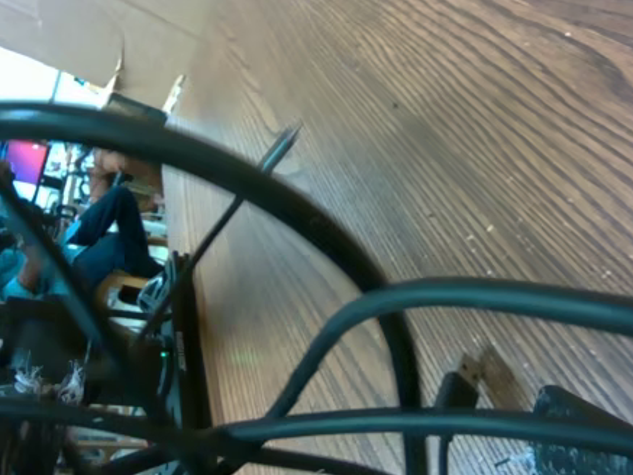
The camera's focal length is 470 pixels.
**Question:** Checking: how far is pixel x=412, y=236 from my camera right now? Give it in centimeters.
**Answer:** About 24.6 cm from the camera.

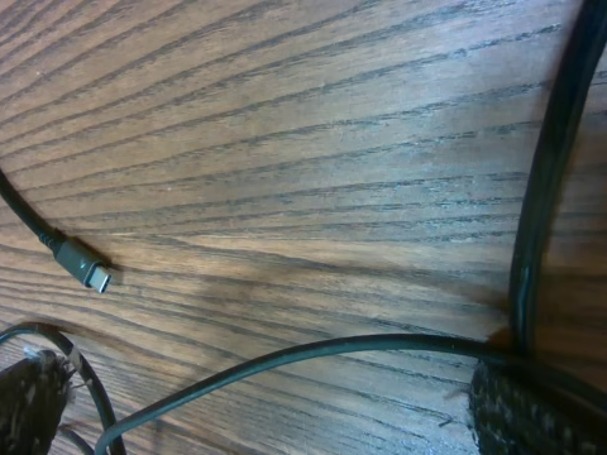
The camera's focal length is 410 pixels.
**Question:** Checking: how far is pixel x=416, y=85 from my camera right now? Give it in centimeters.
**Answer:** About 9.4 cm from the camera.

